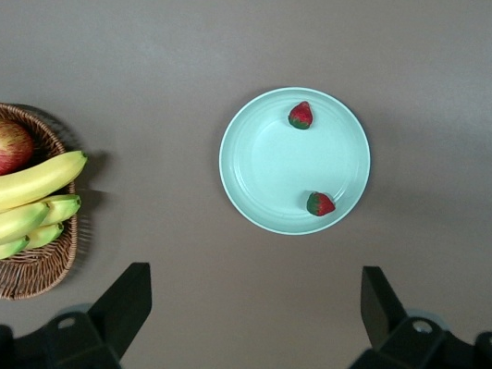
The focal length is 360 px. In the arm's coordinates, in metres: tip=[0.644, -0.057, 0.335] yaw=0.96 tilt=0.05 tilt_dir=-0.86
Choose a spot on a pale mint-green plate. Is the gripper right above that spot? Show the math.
Pale mint-green plate: at (273, 163)
Going straight down, the gripper lands at: (275, 163)
Gap right in the image ≈ -0.002 m
Gap up in the image ≈ 0.001 m
Image right, in the arm's axes = (cos(yaw), sin(yaw)) = (cos(0.96), sin(0.96)) = (0.574, 0.819)
Image up, in the arm's axes = (-sin(yaw), cos(yaw)) = (-0.819, 0.574)
Move = gap right × image right + gap up × image up = -0.002 × (0.574, 0.819) + 0.001 × (-0.819, 0.574) = (-0.002, -0.001) m
New position = tip + move = (0.644, -0.057) + (-0.002, -0.001) = (0.642, -0.058) m
Length of the move = √((-0.002)² + (-0.001)²) = 0.002 m
Lined up (within 0.02 m)? 0.002 < 0.02, so yes
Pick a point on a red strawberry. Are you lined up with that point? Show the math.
Red strawberry: at (300, 116)
Going straight down, the gripper lands at: (275, 163)
Gap right in the image ≈ 0.034 m
Gap up in the image ≈ 0.065 m
Image right, in the arm's axes = (cos(yaw), sin(yaw)) = (cos(0.96), sin(0.96)) = (0.574, 0.819)
Image up, in the arm's axes = (-sin(yaw), cos(yaw)) = (-0.819, 0.574)
Move = gap right × image right + gap up × image up = 0.034 × (0.574, 0.819) + 0.065 × (-0.819, 0.574) = (-0.034, 0.065) m
New position = tip + move = (0.644, -0.057) + (-0.034, 0.065) = (0.610, 0.008) m
Length of the move = √((-0.034)² + 0.065²) = 0.073 m
Lined up (within 0.02 m)? 0.073 ≥ 0.02, so no
